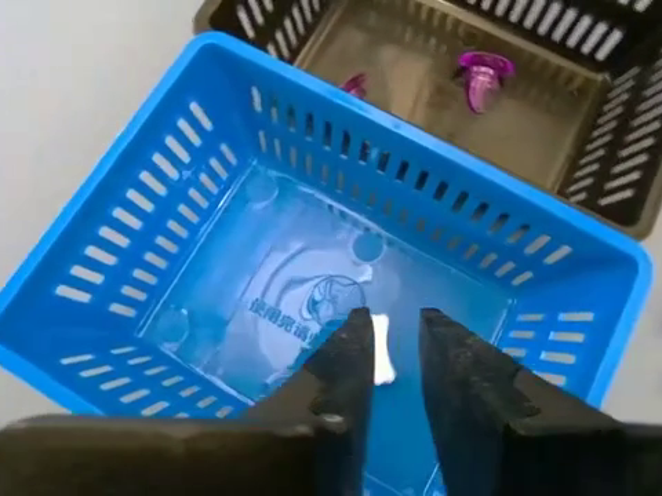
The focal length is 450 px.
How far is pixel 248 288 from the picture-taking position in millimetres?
175

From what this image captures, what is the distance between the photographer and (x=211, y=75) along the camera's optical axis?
143 millimetres

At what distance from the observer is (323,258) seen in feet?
0.58

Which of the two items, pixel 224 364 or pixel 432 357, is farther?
pixel 224 364

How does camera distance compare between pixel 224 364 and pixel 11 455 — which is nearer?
pixel 11 455

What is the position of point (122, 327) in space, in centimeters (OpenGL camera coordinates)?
(-7.6, -2.9, -16.4)

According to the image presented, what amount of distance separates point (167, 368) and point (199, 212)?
59 millimetres

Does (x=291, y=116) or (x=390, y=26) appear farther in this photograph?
(x=390, y=26)

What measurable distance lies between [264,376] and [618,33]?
19.7 centimetres

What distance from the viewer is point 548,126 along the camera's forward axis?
0.19 metres

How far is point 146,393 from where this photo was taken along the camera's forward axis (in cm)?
14.0

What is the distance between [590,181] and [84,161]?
0.20 m

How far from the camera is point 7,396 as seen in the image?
170 millimetres

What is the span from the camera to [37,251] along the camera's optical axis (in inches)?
4.78

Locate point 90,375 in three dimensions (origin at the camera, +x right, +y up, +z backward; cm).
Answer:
(-7.0, -3.7, -13.0)

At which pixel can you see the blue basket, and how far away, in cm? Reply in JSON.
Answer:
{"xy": [171, 164], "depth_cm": 14.9}

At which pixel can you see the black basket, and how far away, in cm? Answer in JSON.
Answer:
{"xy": [625, 152], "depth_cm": 15.1}

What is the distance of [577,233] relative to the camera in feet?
0.41

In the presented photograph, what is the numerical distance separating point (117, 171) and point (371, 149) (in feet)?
0.25
